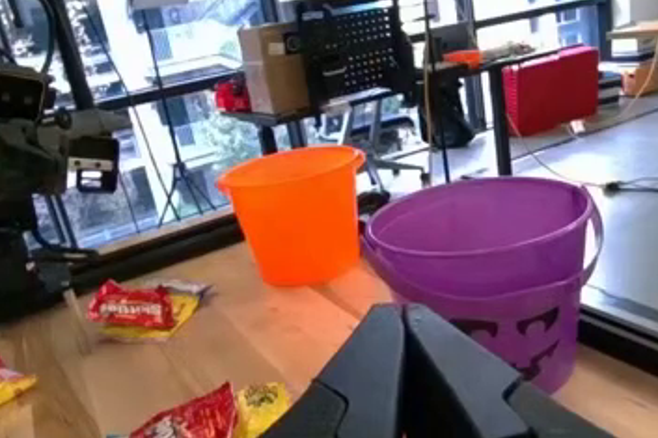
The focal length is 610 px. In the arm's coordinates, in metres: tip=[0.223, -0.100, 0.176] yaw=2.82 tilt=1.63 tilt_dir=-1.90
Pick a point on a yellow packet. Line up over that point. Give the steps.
Yellow packet: pixel (260, 401)
Going straight down, the gripper lands: below the picture
Gap right in the picture ~ -0.100 m
Gap up in the picture ~ 0.252 m
Picture right, in the arm's axes = (cos(yaw), sin(yaw)) = (cos(2.82), sin(2.82)) = (-0.949, 0.316)
Picture up, in the arm's axes = (-sin(yaw), cos(yaw)) = (-0.316, -0.949)
Move = gap right * picture right + gap up * picture up = -0.100 * (-0.949, 0.316) + 0.252 * (-0.316, -0.949) = (0.015, -0.271) m
New position = tip + move = (0.223, -0.100) + (0.015, -0.271) = (0.238, -0.371) m
Distance to move = sqrt(0.015**2 + (-0.271)**2) = 0.271 m
Lined up before moving (within 0.02 m)? 0.271 >= 0.02, so no
